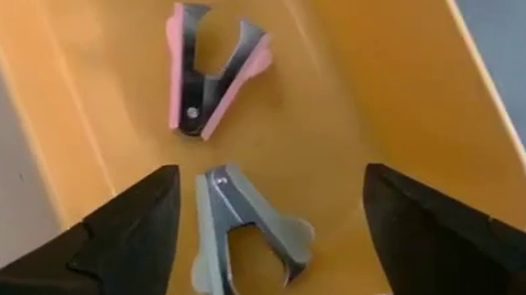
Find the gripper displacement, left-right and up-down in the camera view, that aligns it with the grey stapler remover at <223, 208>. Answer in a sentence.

Translate 17 millimetres to the left and 44 millimetres down.

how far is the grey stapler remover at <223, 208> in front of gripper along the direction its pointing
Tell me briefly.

52 millimetres ahead.

